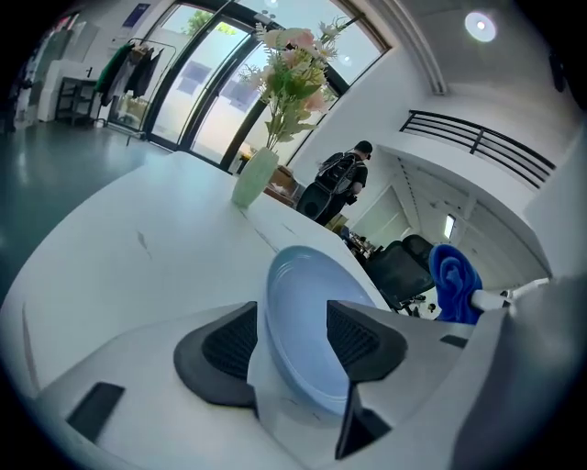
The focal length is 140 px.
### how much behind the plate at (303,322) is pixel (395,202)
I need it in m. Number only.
3.50

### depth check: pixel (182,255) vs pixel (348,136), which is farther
pixel (348,136)

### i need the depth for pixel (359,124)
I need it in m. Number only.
2.01

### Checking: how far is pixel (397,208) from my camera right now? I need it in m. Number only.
3.87

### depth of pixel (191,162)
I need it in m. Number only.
0.27

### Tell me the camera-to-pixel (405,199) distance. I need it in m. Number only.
3.51

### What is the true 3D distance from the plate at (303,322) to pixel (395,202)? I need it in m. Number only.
4.82

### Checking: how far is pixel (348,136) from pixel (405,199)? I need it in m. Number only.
2.90

